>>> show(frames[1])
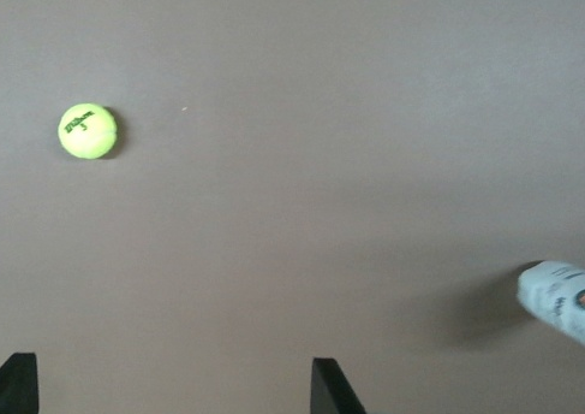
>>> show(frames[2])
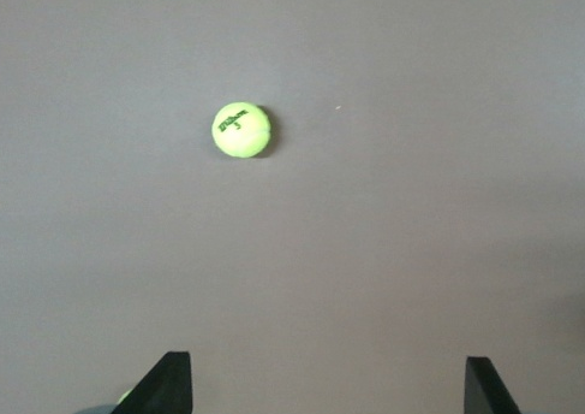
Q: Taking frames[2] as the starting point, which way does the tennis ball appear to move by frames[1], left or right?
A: Left.
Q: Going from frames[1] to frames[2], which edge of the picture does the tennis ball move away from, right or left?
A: Left.
